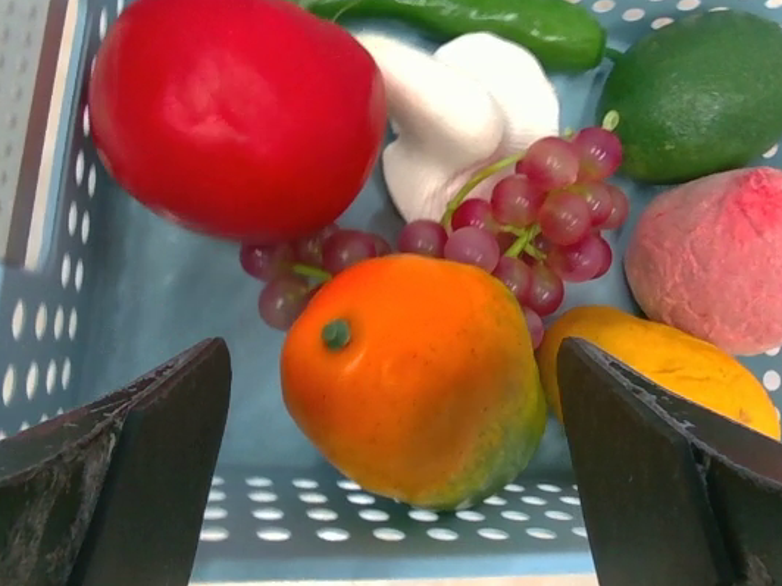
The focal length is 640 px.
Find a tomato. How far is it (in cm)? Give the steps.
Location: (234, 82)
Endpoints: (95, 66), (375, 160)
Size in pixels = sqrt((375 - 95)**2 + (160 - 66)**2) = 295 px
Physical size ~ 7.6 cm
Distance from the camera = focal length * physical size / size in pixels = 640 * 7.6 / 295 = 16.5 cm
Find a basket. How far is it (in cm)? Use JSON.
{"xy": [65, 315], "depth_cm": 17.9}
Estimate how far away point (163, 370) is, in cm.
11.9
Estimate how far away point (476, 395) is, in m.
0.16
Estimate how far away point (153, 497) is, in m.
0.10
